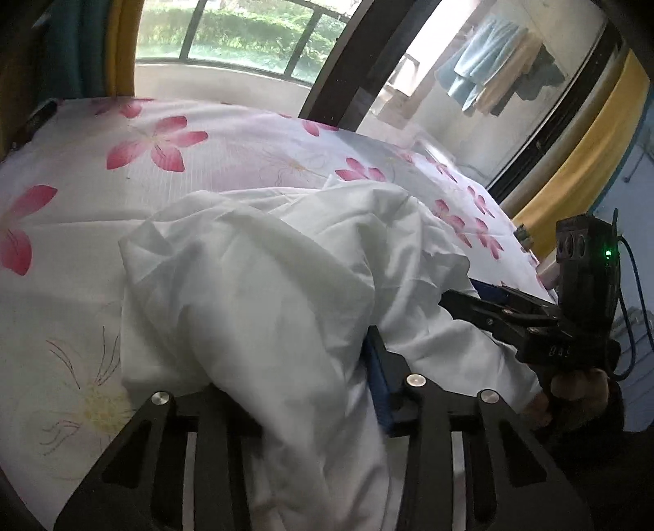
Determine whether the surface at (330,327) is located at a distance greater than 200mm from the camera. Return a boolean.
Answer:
false
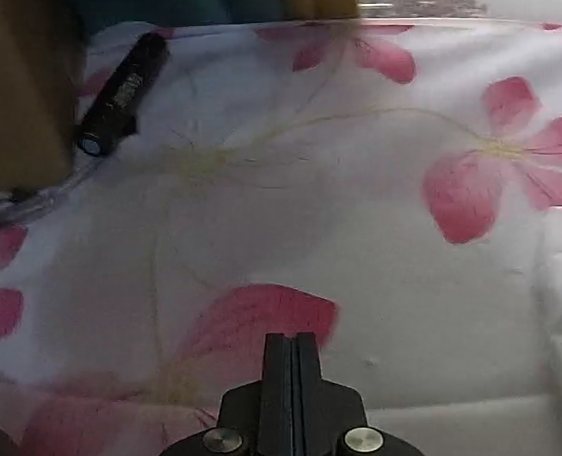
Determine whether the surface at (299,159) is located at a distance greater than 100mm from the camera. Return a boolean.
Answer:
true
